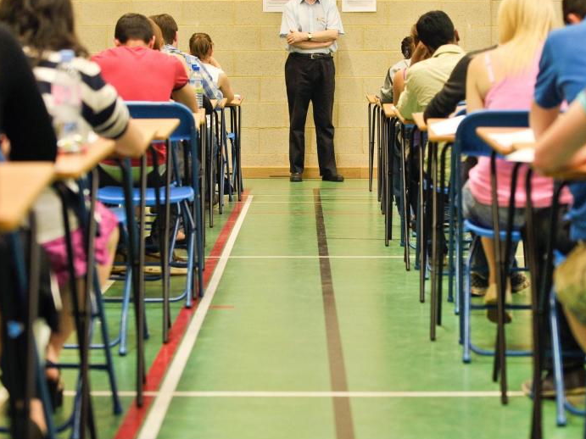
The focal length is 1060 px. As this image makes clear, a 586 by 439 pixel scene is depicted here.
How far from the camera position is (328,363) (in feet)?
11.2

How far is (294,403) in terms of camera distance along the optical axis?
3.01 meters

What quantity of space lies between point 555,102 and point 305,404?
3.61 feet

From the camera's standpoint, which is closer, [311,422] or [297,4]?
[311,422]

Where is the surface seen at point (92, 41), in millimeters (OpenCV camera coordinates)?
(-1664, -1479, 8846)

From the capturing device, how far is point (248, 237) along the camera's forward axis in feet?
19.2

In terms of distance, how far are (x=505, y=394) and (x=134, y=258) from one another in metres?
1.12

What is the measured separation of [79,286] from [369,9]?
644 cm

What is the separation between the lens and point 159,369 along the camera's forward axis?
335cm

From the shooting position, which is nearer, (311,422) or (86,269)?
(86,269)

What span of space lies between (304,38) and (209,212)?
2487 millimetres

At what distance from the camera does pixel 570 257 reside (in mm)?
2350

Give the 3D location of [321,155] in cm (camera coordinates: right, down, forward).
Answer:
(24, -52, 866)

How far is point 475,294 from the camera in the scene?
4.28 meters

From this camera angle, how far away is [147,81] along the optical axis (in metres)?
4.57

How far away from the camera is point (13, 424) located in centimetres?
191

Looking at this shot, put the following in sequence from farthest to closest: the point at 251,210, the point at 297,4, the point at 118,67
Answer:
the point at 297,4 > the point at 251,210 > the point at 118,67

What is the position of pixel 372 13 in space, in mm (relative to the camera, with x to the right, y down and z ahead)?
(657, -1701, 8732)

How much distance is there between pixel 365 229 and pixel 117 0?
375 centimetres

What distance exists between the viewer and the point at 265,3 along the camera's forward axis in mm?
8756

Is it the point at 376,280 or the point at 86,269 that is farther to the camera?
the point at 376,280

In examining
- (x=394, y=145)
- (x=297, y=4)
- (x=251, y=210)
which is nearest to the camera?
(x=394, y=145)

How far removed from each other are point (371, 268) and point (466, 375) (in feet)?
5.71
